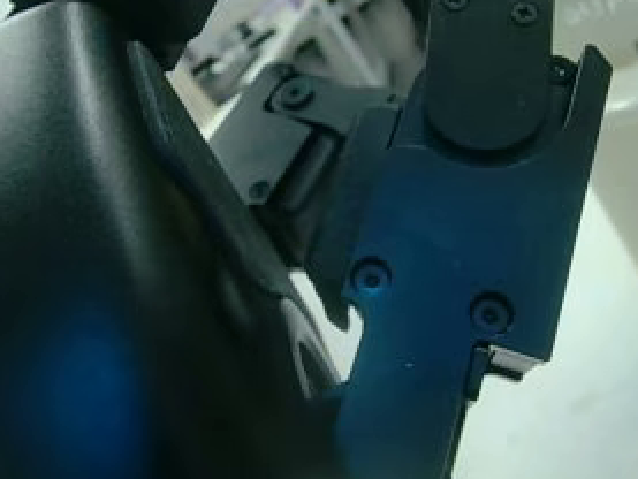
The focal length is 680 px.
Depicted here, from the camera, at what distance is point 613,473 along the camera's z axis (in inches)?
9.71

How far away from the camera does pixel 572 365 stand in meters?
0.296

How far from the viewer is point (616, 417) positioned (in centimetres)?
26.3

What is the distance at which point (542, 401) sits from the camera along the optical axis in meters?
0.291
